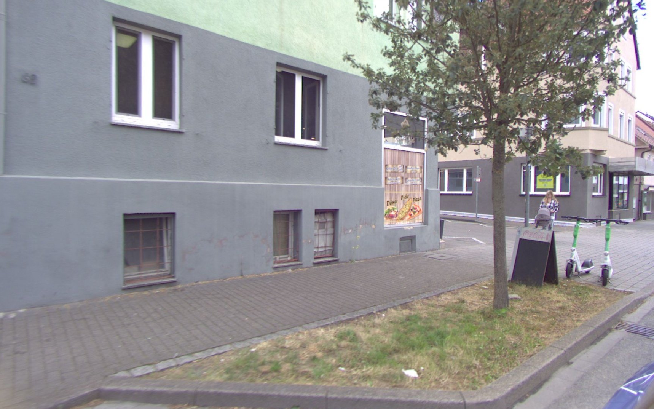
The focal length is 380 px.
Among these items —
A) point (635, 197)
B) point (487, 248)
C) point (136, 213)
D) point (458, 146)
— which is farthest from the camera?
point (635, 197)

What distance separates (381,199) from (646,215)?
92.0 ft

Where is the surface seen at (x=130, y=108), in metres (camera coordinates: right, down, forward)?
(-2.90, -1.36, 5.57)

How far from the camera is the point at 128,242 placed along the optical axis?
5760mm

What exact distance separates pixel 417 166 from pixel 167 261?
21.2 feet

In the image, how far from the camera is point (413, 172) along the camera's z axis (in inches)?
383

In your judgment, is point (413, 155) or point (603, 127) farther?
point (603, 127)

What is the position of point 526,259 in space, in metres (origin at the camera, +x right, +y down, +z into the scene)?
(3.51, 0.93, 6.64)

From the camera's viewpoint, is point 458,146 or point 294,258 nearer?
point 458,146

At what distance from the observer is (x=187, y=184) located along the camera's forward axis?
590cm

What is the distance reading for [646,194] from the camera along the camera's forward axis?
2669cm

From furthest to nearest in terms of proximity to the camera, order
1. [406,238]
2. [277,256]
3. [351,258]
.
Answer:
[406,238], [351,258], [277,256]

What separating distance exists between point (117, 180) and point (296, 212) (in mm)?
3241

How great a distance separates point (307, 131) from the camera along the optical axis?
8.35 meters

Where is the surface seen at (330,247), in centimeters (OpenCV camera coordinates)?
(7, 87, 800)

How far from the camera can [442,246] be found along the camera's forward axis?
1044cm

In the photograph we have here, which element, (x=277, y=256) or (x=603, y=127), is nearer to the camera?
(x=277, y=256)

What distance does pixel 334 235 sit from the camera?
26.3 ft

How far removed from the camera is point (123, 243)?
5698 millimetres

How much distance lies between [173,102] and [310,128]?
10.2ft

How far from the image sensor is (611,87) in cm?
442

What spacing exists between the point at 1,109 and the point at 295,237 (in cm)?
476

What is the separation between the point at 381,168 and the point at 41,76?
642 centimetres
